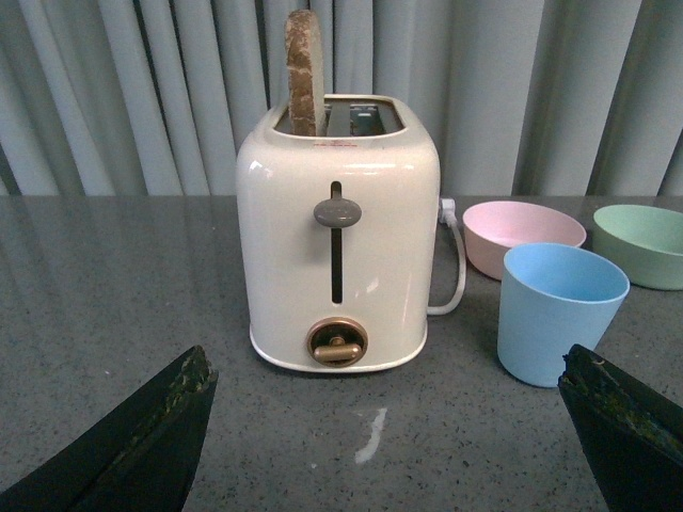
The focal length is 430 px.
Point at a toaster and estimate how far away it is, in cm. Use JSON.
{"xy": [337, 208], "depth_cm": 21.1}
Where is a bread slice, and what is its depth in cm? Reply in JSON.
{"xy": [302, 27], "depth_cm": 27.7}
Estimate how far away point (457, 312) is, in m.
0.37
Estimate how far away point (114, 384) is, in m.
0.30
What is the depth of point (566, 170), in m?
0.60
